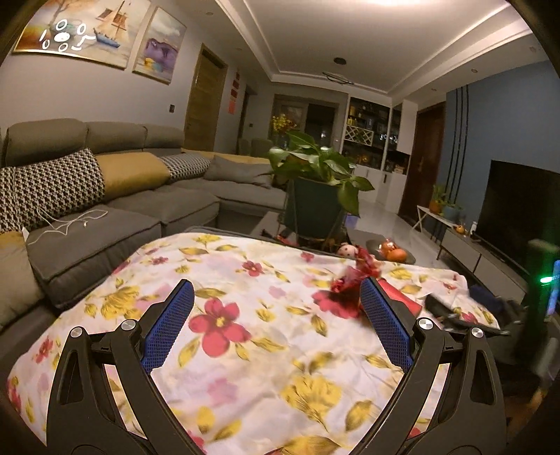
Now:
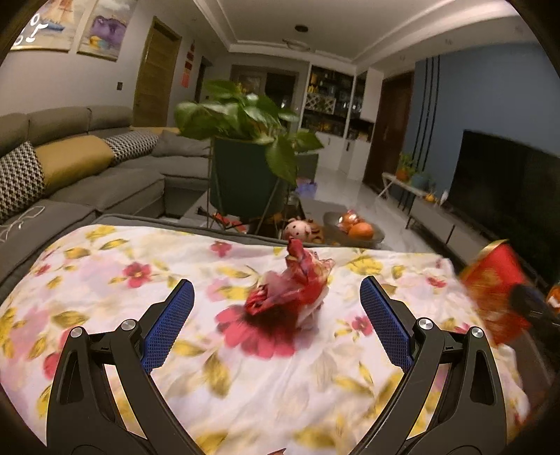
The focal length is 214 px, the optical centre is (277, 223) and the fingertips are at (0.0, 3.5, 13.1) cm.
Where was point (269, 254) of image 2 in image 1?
[338, 263]
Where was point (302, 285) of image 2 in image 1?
[367, 273]
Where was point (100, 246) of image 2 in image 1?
[215, 248]
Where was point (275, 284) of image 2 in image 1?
[351, 273]
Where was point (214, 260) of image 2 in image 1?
[303, 264]
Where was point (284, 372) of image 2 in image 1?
[356, 325]
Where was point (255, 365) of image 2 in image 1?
[339, 321]
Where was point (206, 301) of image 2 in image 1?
[303, 287]
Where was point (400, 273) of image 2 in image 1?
[425, 279]
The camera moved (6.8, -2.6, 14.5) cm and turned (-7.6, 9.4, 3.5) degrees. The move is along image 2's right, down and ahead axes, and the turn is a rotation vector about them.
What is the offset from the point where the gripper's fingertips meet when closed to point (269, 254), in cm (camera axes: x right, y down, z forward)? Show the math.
Same point in image 1: (338, 263)
Lens distortion: too large to triangulate
Depth by eye ≈ 30.0 cm
Right of the camera = (x − centre x) × depth / focal length = (269 − 277) × 30.0 / 214 = -1.1 cm
Down from the camera = (y − centre y) × depth / focal length = (254 − 223) × 30.0 / 214 = 4.3 cm
From the fingertips = (right, down, depth) − fingertips = (-1.1, 4.3, 30.0) − (0.0, 3.5, 13.1) = (-1.1, 0.8, 16.9) cm
Between the fingers? no
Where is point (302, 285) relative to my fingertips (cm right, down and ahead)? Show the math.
Same point in image 1: (367, 273)
Lens distortion: too large to triangulate
Depth by eye ≈ 18.2 cm
Right of the camera = (x − centre x) × depth / focal length = (302 − 277) × 18.2 / 214 = 2.1 cm
Down from the camera = (y − centre y) × depth / focal length = (285 − 223) × 18.2 / 214 = 5.3 cm
From the fingertips = (right, down, depth) − fingertips = (2.1, 5.3, 18.2) − (0.0, 3.5, 13.1) = (2.1, 1.8, 5.1) cm
Between the fingers? no
